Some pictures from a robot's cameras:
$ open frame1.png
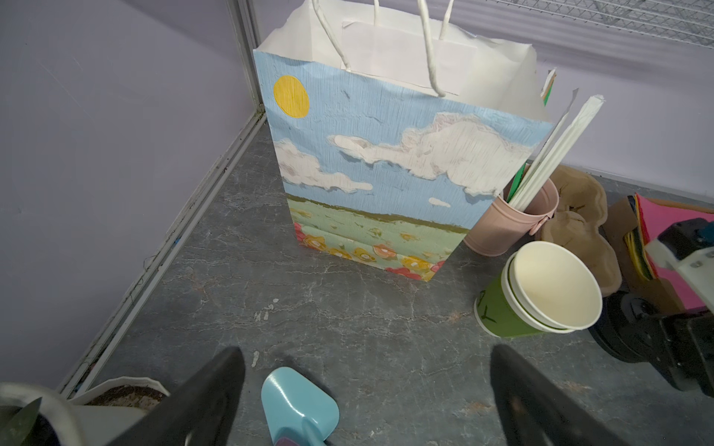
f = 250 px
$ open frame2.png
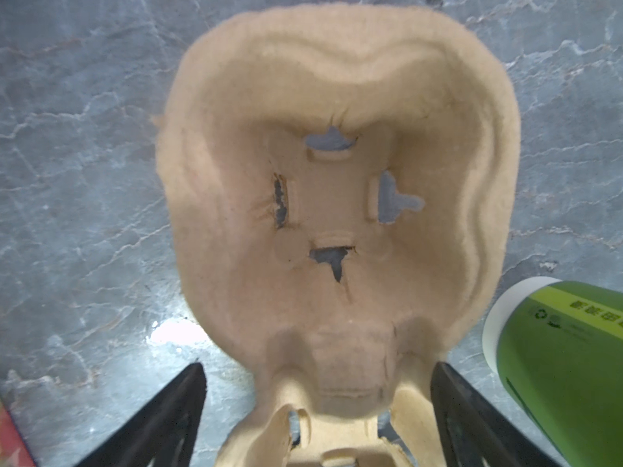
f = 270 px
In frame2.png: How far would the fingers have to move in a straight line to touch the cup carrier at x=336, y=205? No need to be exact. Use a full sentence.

The distance separating the cup carrier at x=336, y=205 from the fingertips is 7 centimeters.

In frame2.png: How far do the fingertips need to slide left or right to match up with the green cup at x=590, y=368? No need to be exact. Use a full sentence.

For the fingers to line up with the green cup at x=590, y=368, the hand should shift 10 centimeters to the right.

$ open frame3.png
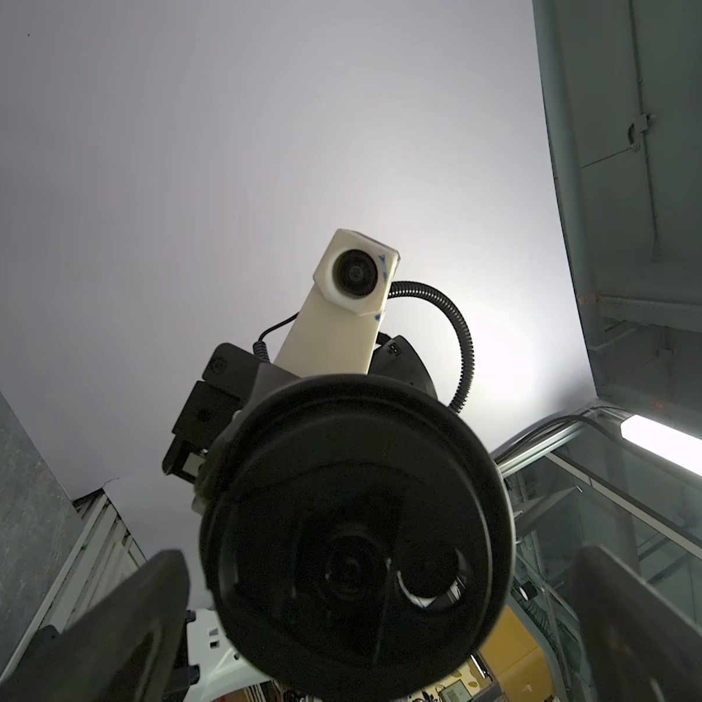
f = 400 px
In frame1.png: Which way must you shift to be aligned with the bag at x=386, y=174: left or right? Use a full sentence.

To bring the tool in line with the bag at x=386, y=174, nudge it right.

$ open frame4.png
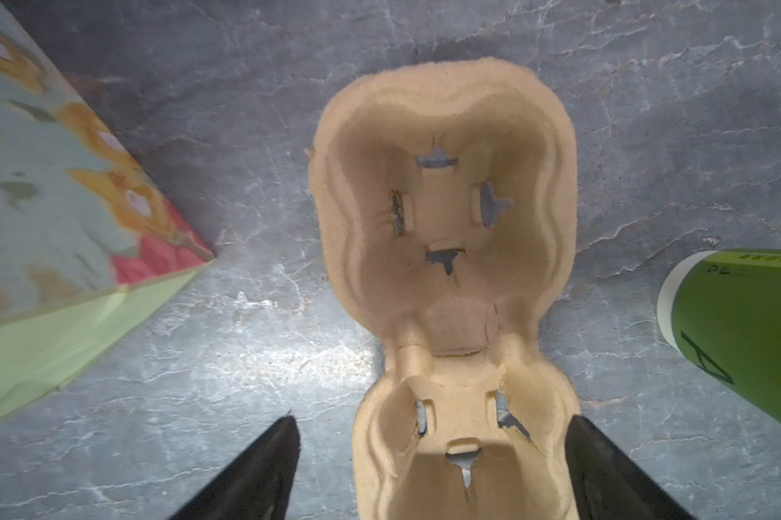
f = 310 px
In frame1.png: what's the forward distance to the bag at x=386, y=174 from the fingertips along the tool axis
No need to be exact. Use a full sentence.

The forward offset of the bag at x=386, y=174 from the gripper's fingertips along the tool axis is 16 centimeters.

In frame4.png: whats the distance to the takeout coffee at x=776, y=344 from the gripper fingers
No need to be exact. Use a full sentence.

The gap from the gripper tips to the takeout coffee at x=776, y=344 is around 14 centimeters.

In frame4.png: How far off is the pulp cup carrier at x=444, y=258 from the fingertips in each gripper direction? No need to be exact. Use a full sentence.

Seen from the gripper's frame, the fingertips reach the pulp cup carrier at x=444, y=258 by moving 1 centimeter to the right, 1 centimeter up and 9 centimeters forward.

